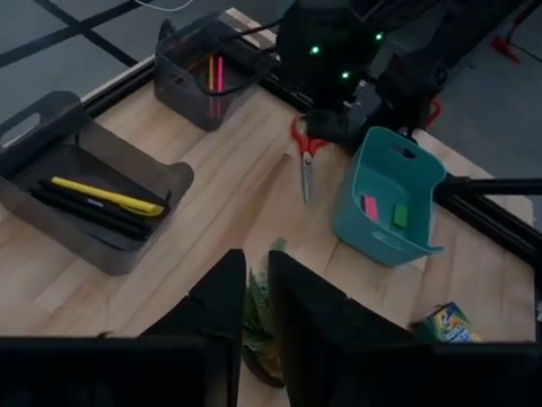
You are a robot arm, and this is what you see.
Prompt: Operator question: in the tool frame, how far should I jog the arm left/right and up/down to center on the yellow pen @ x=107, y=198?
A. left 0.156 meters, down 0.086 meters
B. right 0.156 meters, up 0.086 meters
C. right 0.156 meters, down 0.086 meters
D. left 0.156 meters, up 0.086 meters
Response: A

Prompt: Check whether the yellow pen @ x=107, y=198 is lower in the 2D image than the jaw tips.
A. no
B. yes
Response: A

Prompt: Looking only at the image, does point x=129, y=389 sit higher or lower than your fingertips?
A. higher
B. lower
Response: B

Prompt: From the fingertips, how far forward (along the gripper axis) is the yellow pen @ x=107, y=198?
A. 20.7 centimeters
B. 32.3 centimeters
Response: B

